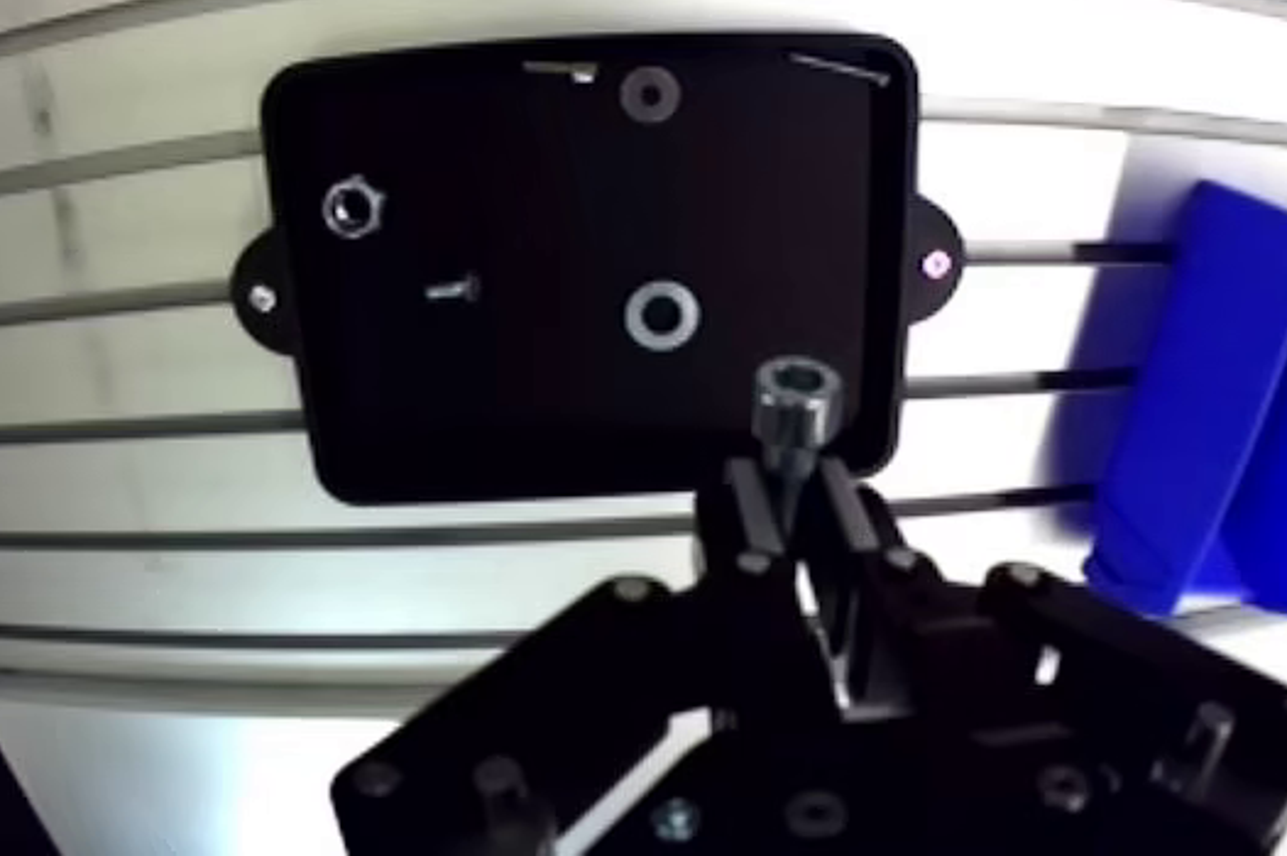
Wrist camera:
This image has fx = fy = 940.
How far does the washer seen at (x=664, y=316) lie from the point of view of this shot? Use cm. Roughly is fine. 30 centimeters
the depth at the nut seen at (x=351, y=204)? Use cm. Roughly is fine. 28 centimeters
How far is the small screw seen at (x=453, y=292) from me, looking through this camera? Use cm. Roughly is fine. 29 centimeters
